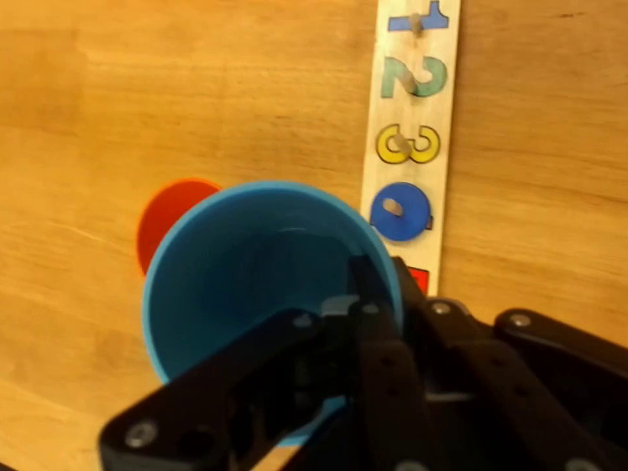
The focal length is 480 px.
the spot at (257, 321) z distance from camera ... 20.9 centimetres
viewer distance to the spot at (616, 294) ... 28.5 centimetres
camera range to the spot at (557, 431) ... 7.7 centimetres
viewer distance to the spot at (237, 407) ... 9.5 centimetres
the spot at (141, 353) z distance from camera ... 38.4 centimetres
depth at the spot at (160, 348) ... 14.4 centimetres
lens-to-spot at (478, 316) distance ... 30.8 centimetres
